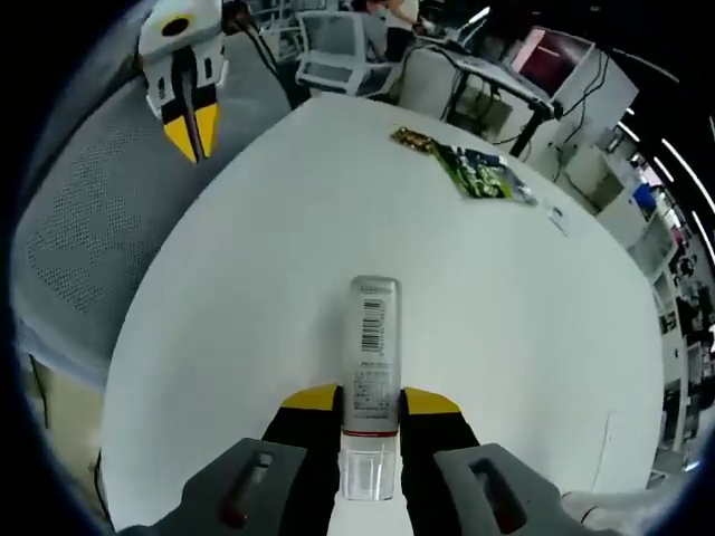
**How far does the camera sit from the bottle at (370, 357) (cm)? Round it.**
11 cm

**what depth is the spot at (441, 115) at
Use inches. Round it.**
50 in

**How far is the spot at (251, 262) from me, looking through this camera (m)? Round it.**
0.17 m

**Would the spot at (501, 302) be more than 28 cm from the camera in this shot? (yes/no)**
no

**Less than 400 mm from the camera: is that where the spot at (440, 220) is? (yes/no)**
yes

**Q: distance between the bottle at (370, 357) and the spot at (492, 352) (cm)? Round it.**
12 cm

